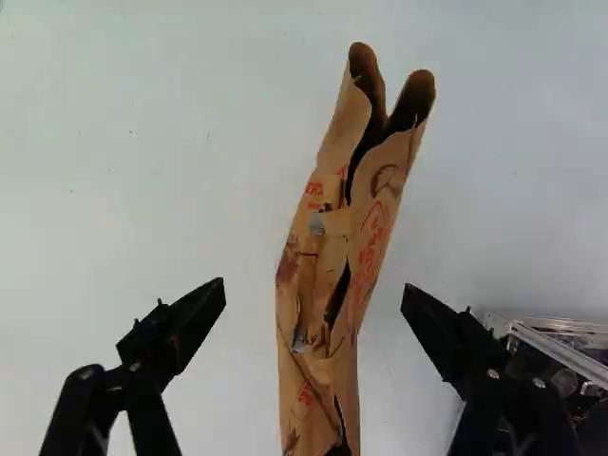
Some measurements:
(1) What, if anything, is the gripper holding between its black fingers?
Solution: Nothing
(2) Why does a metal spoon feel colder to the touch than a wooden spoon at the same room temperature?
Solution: Metal conducts heat away from the skin more quickly than wood does.
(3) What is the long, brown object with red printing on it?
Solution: It is a crumpled length of brown paper or thin cardboard with red markings.
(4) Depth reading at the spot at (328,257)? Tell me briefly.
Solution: I'd say 0.189 m.
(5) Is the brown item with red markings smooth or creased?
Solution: Creased and crumpled
